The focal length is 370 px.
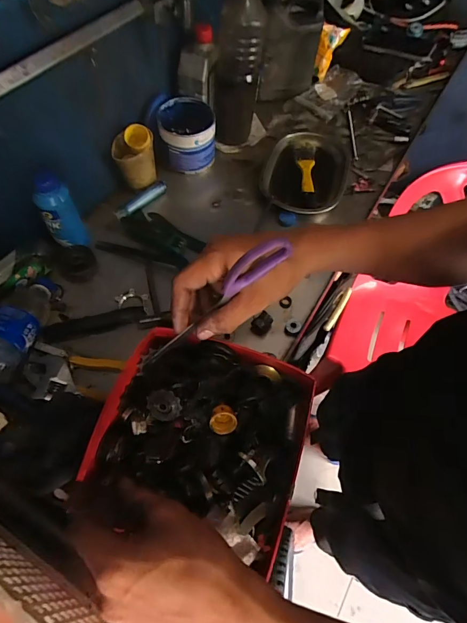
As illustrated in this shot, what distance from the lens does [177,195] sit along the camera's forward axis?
2.455 ft

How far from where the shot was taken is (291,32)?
0.705m

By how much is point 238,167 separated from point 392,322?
26.74 inches

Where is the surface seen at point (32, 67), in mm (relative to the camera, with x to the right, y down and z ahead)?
(-230, -279, 413)

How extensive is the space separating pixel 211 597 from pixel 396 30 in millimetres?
1134

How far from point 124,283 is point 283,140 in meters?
0.433

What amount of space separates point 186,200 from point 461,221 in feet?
1.751

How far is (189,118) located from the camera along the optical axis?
0.671 meters

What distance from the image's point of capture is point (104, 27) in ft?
1.531

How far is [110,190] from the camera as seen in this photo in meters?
0.645

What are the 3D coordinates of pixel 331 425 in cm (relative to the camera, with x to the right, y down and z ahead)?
(16.7, 19.3, 63.3)

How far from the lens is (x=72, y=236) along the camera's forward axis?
572mm

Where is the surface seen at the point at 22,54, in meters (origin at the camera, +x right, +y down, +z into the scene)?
(-0.233, -0.284, 0.400)

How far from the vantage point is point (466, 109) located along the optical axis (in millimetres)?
1012

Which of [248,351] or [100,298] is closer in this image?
[248,351]

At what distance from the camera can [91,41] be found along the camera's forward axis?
455 millimetres

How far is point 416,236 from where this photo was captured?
354 millimetres

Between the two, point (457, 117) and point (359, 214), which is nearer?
point (359, 214)

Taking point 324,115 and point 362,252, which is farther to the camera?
point 324,115

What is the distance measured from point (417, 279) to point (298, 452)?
0.746 ft

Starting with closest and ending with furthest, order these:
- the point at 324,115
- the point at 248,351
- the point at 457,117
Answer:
the point at 248,351 < the point at 324,115 < the point at 457,117

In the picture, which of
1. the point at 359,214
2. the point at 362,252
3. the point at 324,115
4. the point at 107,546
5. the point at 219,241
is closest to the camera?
the point at 107,546

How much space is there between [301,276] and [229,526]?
0.802ft
